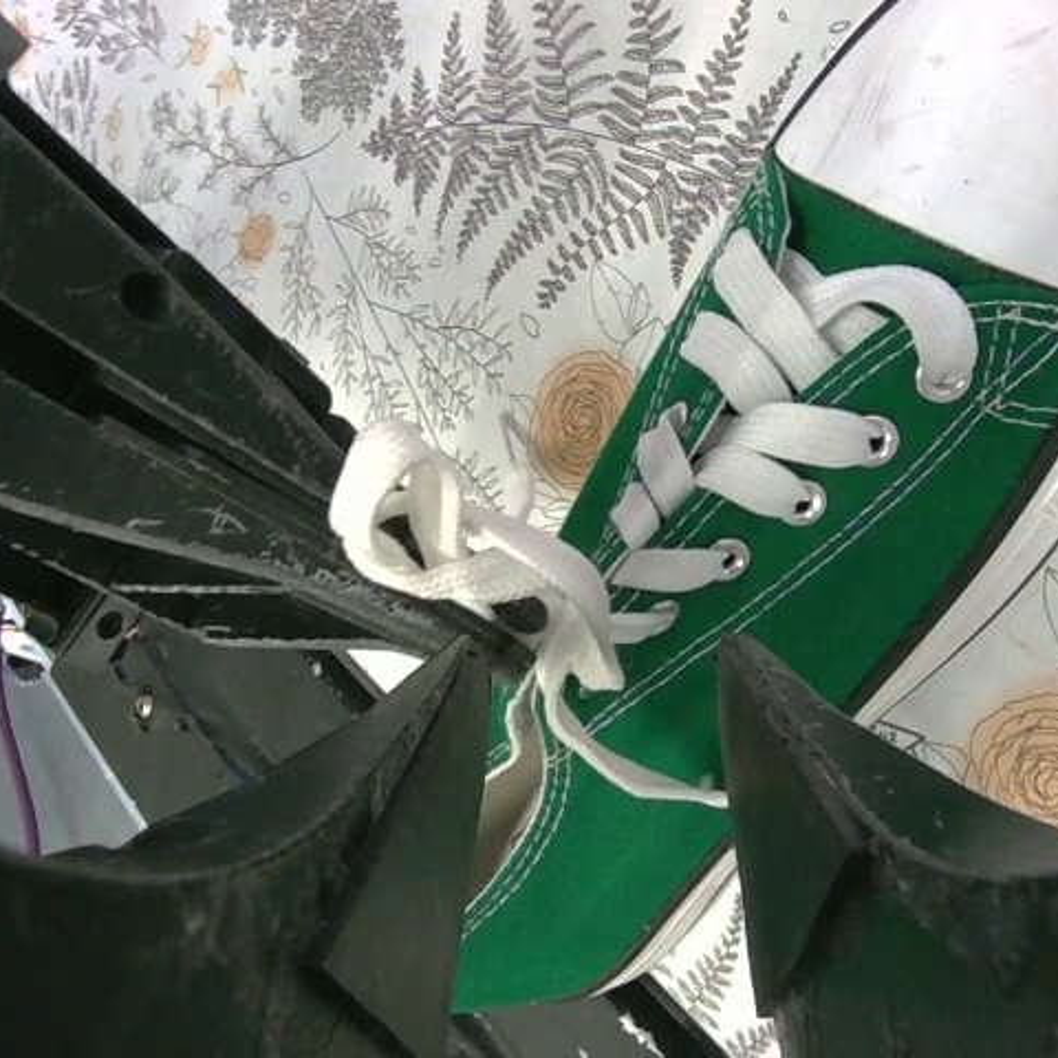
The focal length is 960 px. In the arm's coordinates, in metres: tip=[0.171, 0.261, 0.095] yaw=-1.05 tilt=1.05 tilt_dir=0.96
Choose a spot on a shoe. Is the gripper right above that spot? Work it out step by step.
Shoe: at (880, 424)
Where the gripper would land: (837, 625)
Error right in the picture ≈ 0.027 m
Error up in the picture ≈ 0.040 m
Picture right, in the arm's axes = (cos(yaw), sin(yaw)) = (cos(-1.05), sin(-1.05)) = (0.498, -0.867)
Picture up, in the arm's axes = (-sin(yaw), cos(yaw)) = (0.867, 0.498)
Move = error right * picture right + error up * picture up = 0.027 * (0.498, -0.867) + 0.040 * (0.867, 0.498) = (0.048, -0.003) m
New position = tip + move = (0.171, 0.261) + (0.048, -0.003) = (0.219, 0.258) m
Distance to move = sqrt(0.048^2 + (-0.003)^2) = 0.048 m
Lined up (within 0.02 m)? 0.048 >= 0.02, so no
